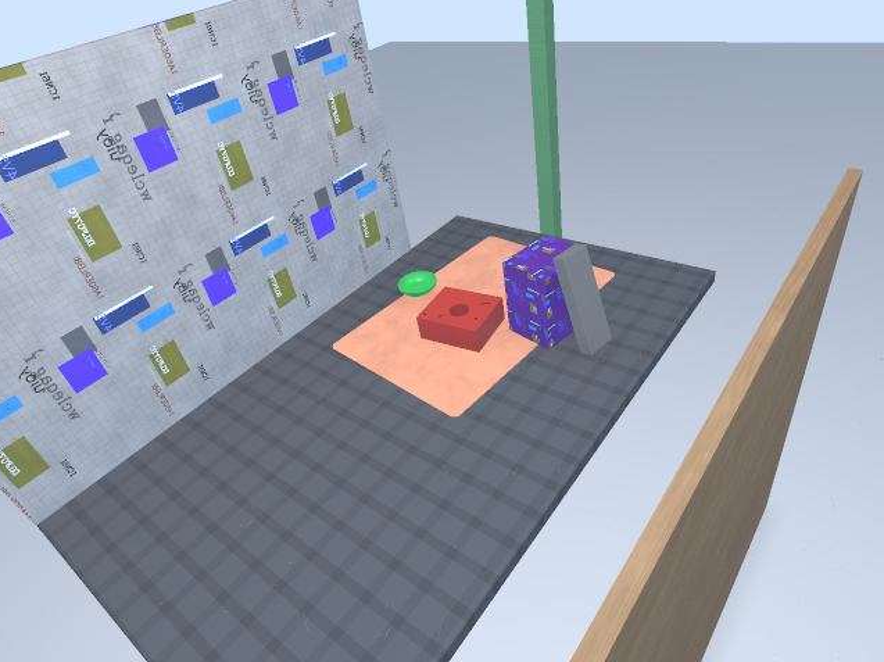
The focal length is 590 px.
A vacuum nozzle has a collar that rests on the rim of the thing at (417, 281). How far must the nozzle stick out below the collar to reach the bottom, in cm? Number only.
1.8

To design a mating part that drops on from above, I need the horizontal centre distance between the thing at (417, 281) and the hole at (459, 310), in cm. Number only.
18.4

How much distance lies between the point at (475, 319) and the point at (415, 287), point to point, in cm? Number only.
24.1

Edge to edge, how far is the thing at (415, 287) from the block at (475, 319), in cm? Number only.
5.4

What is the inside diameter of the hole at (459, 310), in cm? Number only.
3.9

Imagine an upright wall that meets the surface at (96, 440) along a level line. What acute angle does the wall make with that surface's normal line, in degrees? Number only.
90

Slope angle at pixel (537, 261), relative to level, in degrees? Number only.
0

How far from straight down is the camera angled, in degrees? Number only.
53

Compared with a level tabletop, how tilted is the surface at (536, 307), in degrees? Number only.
90

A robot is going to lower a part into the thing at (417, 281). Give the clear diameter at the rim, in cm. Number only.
8.2

